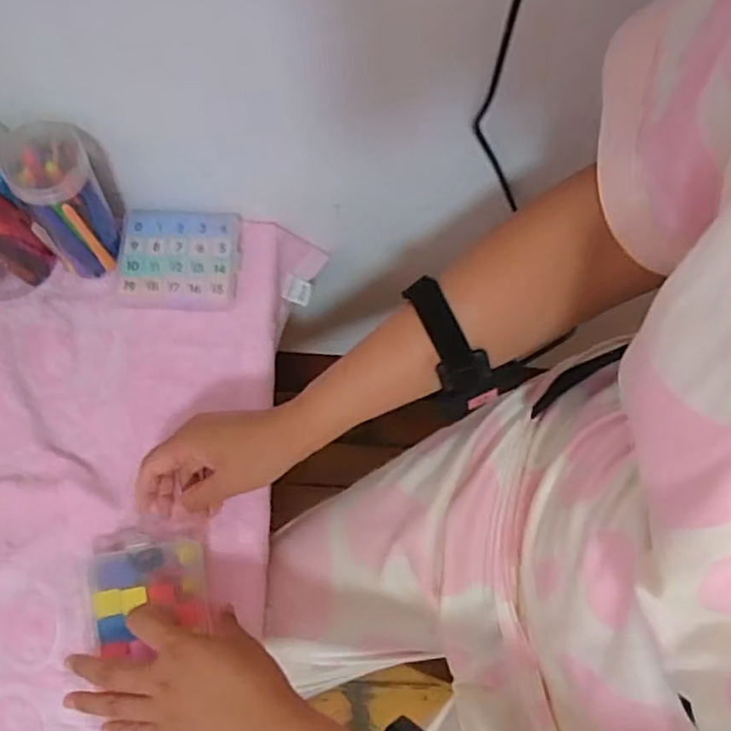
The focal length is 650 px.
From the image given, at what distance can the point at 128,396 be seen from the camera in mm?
594

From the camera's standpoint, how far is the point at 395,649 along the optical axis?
0.547 meters

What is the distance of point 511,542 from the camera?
0.473 m

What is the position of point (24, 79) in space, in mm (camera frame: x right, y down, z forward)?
(-268, -220, 529)

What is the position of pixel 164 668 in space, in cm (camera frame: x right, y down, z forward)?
(-13.7, 20.7, 41.7)

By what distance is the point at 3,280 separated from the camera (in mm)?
625

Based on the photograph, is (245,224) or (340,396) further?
(245,224)

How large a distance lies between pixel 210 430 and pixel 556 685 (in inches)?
11.51

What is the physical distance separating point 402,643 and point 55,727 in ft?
0.958

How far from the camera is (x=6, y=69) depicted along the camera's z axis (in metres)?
0.523

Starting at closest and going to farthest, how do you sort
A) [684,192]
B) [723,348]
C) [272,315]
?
[723,348] < [684,192] < [272,315]

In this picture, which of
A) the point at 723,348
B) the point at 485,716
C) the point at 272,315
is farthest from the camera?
the point at 272,315

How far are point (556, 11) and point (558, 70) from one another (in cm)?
4.3

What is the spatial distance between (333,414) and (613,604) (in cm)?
22.3

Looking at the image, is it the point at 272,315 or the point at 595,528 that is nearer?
the point at 595,528

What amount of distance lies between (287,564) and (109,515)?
15.8 cm

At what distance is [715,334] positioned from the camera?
25.5 centimetres

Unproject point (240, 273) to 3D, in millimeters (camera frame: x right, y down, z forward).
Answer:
(-123, -85, 644)

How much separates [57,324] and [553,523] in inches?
18.82

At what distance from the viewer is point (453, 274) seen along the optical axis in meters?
0.447

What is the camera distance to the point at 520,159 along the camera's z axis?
0.582 meters

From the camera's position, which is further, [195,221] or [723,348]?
[195,221]

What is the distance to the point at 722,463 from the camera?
244mm
